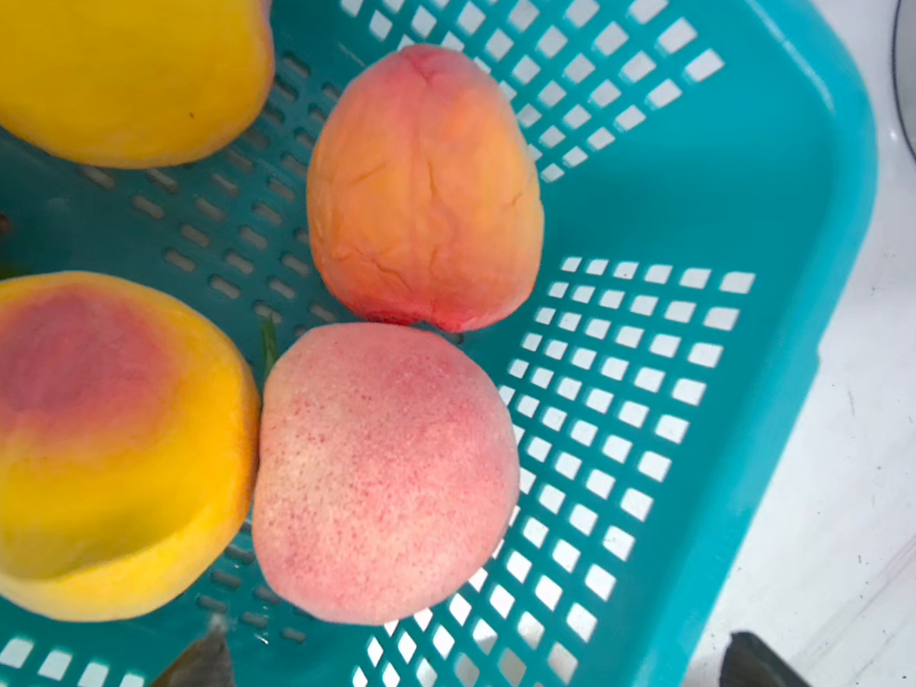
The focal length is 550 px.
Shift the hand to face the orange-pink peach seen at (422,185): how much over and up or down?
10 mm left and 61 mm up
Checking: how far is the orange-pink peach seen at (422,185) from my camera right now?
131 mm
